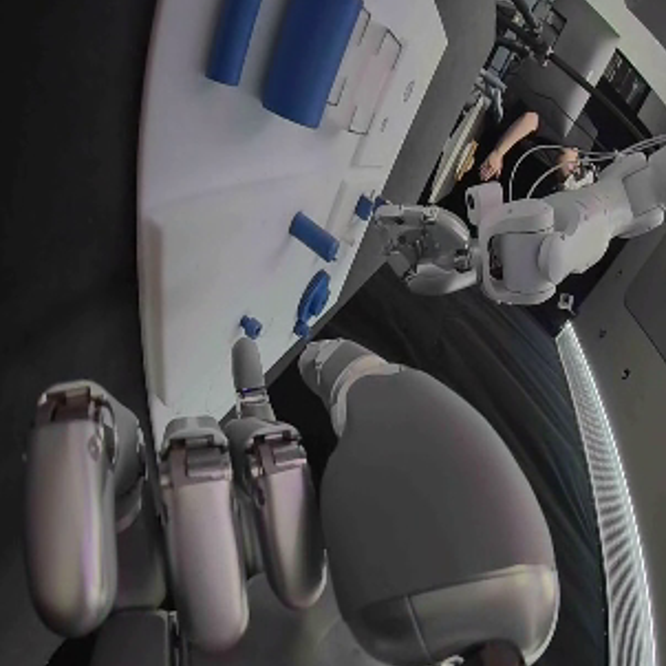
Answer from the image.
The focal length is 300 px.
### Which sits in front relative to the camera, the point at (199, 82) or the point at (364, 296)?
point at (199, 82)

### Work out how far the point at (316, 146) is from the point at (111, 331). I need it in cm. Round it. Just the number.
17

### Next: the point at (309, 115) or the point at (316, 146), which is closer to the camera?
point at (309, 115)

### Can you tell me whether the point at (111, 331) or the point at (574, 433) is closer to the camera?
point at (111, 331)

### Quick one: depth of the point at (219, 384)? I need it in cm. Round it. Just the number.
27

